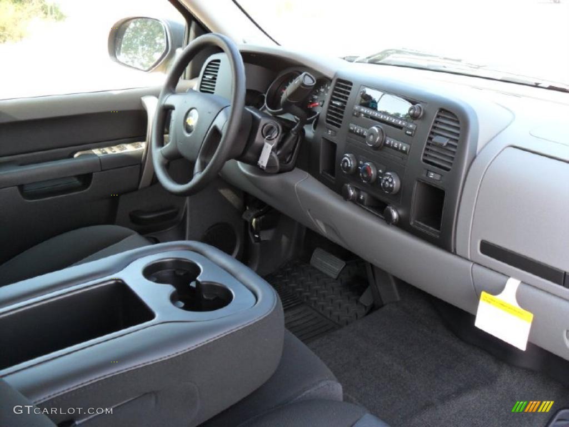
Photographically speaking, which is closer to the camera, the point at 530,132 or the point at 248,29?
the point at 530,132

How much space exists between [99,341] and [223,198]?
5.32 ft

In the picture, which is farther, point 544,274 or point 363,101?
point 363,101

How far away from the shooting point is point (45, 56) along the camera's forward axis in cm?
231

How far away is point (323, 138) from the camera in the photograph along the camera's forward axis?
204 cm

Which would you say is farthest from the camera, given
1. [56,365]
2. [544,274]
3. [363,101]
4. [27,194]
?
[27,194]

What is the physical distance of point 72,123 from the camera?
7.64 feet

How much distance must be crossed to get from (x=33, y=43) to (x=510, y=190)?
1768mm

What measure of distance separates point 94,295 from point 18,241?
42.2 inches

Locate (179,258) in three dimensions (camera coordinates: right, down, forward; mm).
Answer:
(-249, 106, 1441)

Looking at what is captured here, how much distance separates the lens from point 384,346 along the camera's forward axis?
229 cm

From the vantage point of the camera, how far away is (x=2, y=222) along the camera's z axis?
2154mm

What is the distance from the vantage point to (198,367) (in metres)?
1.09

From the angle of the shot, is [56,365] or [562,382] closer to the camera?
[56,365]

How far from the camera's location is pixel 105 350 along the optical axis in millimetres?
1050

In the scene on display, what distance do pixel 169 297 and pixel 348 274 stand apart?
149cm

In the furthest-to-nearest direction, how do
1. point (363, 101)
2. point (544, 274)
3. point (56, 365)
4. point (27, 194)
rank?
1. point (27, 194)
2. point (363, 101)
3. point (544, 274)
4. point (56, 365)

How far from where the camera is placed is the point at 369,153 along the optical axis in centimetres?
184

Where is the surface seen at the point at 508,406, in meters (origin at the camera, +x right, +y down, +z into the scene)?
(0.73, 0.63, 1.97)

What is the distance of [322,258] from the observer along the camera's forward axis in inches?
108

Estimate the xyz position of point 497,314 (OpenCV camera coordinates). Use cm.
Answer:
(55, 26, 157)

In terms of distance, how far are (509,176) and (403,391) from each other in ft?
3.05

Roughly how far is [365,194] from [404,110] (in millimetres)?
310
